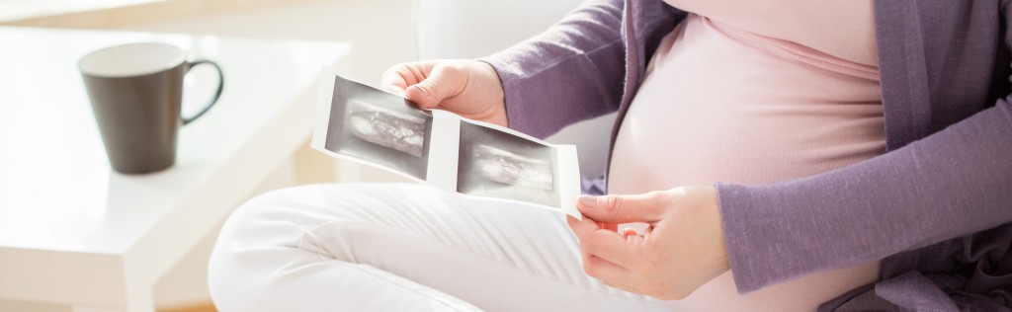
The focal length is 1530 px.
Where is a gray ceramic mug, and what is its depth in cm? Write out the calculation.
Pixel: (139, 102)
Endpoints: (137, 43), (142, 173)
Apparent size = √((142 − 137)² + (173 − 43)²) = 130 px
True size ≈ 10.5 cm
Distance = focal length × true size / apparent size = 1530 × 10.5 / 130 = 123.6 cm
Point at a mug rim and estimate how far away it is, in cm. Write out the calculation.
Pixel: (148, 69)
Endpoints: (77, 64), (185, 55)
Apparent size = √((185 − 77)² + (64 − 55)²) = 108 px
True size ≈ 8.8 cm
Distance = focal length × true size / apparent size = 1530 × 8.8 / 108 = 124.7 cm
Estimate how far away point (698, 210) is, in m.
0.990
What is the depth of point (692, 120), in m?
1.104
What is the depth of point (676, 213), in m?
0.988
